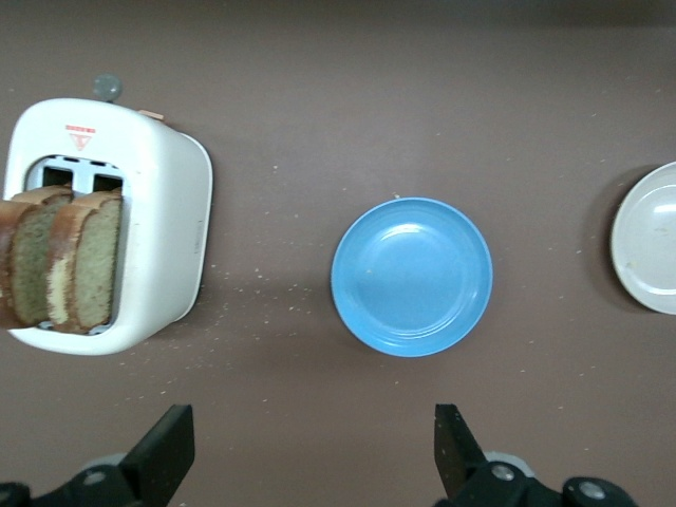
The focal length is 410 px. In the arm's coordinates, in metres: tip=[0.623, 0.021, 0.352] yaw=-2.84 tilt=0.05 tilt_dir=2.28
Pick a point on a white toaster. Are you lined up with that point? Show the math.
White toaster: pixel (163, 221)
Where the gripper would land: (328, 270)
Gap right in the image: about -0.143 m
Gap up in the image: about 0.072 m
Image right, in the arm's axes = (cos(yaw), sin(yaw)) = (cos(-2.84), sin(-2.84)) = (-0.955, -0.297)
Image up, in the arm's axes = (-sin(yaw), cos(yaw)) = (0.297, -0.955)
Move = gap right * image right + gap up * image up = -0.143 * (-0.955, -0.297) + 0.072 * (0.297, -0.955) = (0.158, -0.026) m
Target = tip + move = (0.623, 0.021) + (0.158, -0.026) = (0.781, -0.005) m
Length of the move = sqrt(0.158^2 + (-0.026)^2) = 0.160 m
Lined up (within 0.02 m)? 0.160 >= 0.02, so no
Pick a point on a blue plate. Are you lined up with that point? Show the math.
Blue plate: pixel (412, 277)
Where the gripper would land: (328, 270)
Gap right in the image: about 0.106 m
Gap up in the image: about -0.011 m
Image right, in the arm's axes = (cos(yaw), sin(yaw)) = (cos(-2.84), sin(-2.84)) = (-0.955, -0.297)
Image up, in the arm's axes = (-sin(yaw), cos(yaw)) = (0.297, -0.955)
Move = gap right * image right + gap up * image up = 0.106 * (-0.955, -0.297) + (-0.011) * (0.297, -0.955) = (-0.104, -0.021) m
Target = tip + move = (0.623, 0.021) + (-0.104, -0.021) = (0.519, 0.000) m
Length of the move = sqrt((-0.104)^2 + (-0.021)^2) = 0.106 m
Lined up (within 0.02 m)? 0.106 >= 0.02, so no
